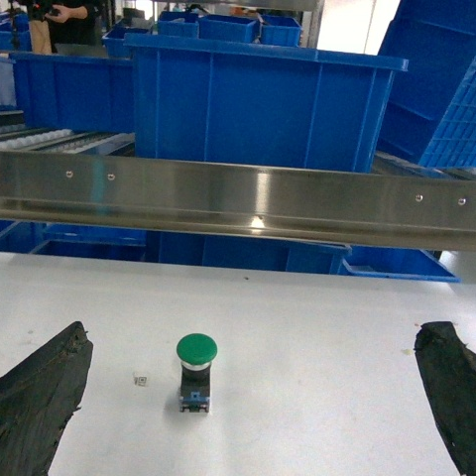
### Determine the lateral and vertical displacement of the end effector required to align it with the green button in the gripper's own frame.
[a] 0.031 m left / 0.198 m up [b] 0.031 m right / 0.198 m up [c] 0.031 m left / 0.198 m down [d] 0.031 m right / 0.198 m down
[c]

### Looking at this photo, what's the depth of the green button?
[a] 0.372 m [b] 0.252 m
[a]

